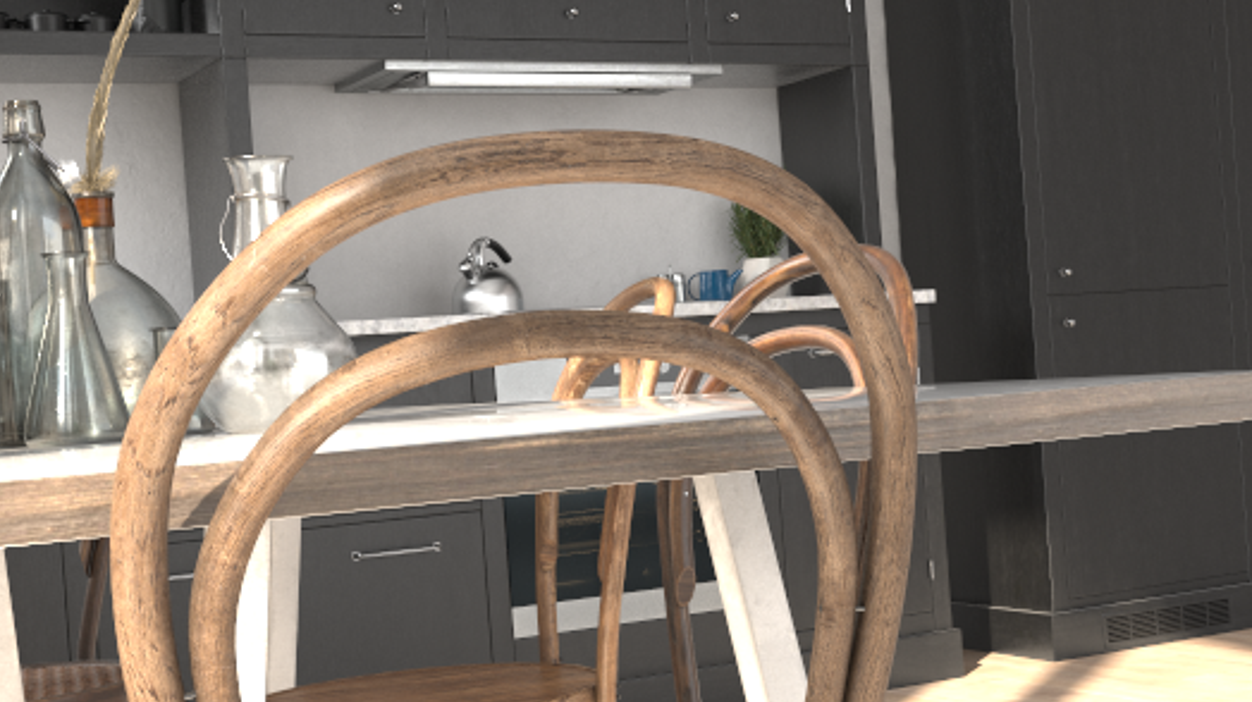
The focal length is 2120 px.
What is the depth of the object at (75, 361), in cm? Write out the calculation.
Edge pixels: (76, 252), (75, 446)
Actual span ≈ 15.9 cm
Span in the image = √((76 - 75)² + (446 - 252)²) = 194 px
Depth = focal length × actual span / span in the image = 2120 × 15.9 / 194 = 173.8 cm
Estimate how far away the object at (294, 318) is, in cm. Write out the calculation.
Edge pixels: (284, 156), (252, 432)
Actual span ≈ 22.3 cm
Span in the image = √((284 - 252)² + (432 - 156)²) = 278 px
Depth = focal length × actual span / span in the image = 2120 × 22.3 / 278 = 170.1 cm
